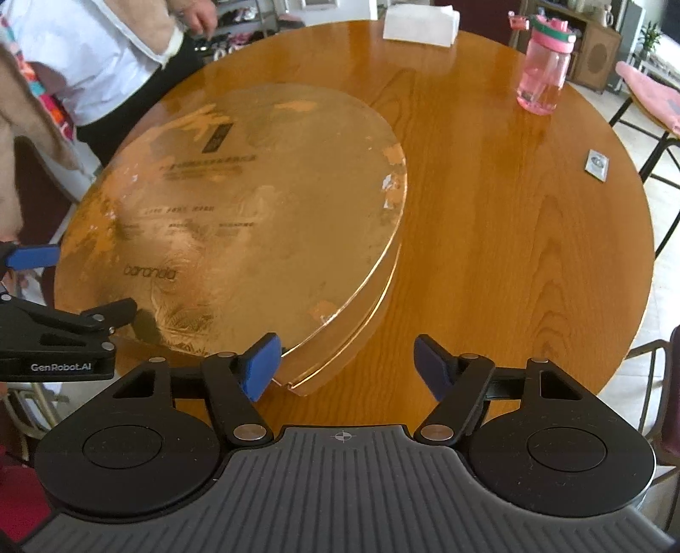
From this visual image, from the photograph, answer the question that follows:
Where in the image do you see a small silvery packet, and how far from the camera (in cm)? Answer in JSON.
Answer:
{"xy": [597, 163], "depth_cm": 34.5}

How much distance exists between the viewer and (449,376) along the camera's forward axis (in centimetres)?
9.9

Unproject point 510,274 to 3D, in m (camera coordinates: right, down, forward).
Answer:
(0.163, -0.001, 0.285)

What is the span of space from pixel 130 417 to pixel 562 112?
63.9cm

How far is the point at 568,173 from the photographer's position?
1.119 ft

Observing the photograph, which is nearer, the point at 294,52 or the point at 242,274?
the point at 242,274

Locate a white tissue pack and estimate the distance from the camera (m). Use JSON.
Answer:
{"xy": [420, 23], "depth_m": 0.522}

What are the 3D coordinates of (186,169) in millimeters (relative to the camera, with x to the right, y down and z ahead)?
(-145, -97, 252)

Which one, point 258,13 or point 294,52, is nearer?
point 294,52

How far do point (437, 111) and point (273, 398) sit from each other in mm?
435

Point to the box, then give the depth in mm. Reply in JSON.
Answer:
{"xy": [254, 204], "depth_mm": 221}

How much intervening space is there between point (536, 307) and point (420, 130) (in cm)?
27.6

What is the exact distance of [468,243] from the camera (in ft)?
1.01

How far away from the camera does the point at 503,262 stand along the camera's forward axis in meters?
0.29

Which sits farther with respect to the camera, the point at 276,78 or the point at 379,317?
the point at 276,78

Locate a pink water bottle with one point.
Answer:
(545, 64)

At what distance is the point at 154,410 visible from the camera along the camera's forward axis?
59mm

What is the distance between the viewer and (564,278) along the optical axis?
0.28 m

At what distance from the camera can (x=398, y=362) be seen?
258 millimetres

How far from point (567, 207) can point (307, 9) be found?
3295 millimetres

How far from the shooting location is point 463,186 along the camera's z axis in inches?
13.48
